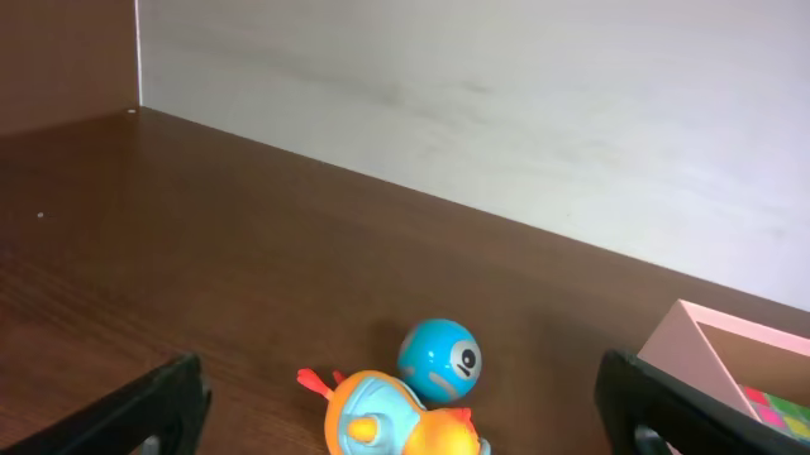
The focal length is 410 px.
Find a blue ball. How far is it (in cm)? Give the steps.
Location: (439, 353)
Edges: (409, 335), (472, 386)
Apparent size = √((472 − 409)² + (386 − 335)²) = 81 px
Real size ≈ 5.4 cm
Distance = focal length × real size ÷ apparent size = 410 × 5.4 ÷ 81 = 27.3 cm
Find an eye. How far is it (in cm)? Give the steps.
Location: (465, 354)
Edges: (466, 340), (466, 379)
Apparent size = 379 − 340 = 39 px
Real size ≈ 2.6 cm
Distance = focal length × real size ÷ apparent size = 410 × 2.6 ÷ 39 = 27.3 cm
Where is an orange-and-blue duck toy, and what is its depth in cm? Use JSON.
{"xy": [381, 424], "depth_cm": 22.2}
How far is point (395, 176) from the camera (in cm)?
63.5
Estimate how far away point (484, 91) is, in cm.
55.6
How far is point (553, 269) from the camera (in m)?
0.52
